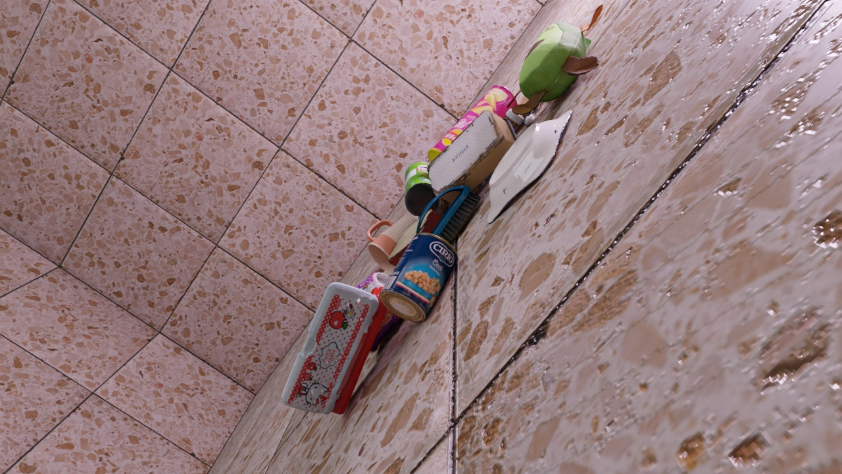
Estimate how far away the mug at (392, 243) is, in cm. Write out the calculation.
Edge pixels: (414, 216), (381, 268)
Real size across the view ≈ 13.1 cm
Size in the image = √((414 - 381)² + (268 - 216)²) = 62 px
Focal length ≈ 600 px
Depth = focal length × real size / size in the image = 600 × 13.1 / 62 = 126.8 cm
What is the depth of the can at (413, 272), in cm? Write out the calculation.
Edge pixels: (439, 236), (396, 315)
Real size across the view ≈ 13.0 cm
Size in the image = √((439 - 396)² + (315 - 236)²) = 90 px
Depth = focal length × real size / size in the image = 600 × 13.0 / 90 = 86.7 cm
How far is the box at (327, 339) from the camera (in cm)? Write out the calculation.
Edge pixels: (360, 289), (309, 412)
Real size across the view ≈ 20.0 cm
Size in the image = √((360 - 309)² + (412 - 289)²) = 133 px
Depth = focal length × real size / size in the image = 600 × 20.0 / 133 = 90.2 cm
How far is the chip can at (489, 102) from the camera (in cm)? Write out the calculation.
Edge pixels: (429, 162), (505, 87)
Real size across the view ≈ 22.0 cm
Size in the image = √((505 - 429)² + (162 - 87)²) = 107 px
Depth = focal length × real size / size in the image = 600 × 22.0 / 107 = 123.4 cm
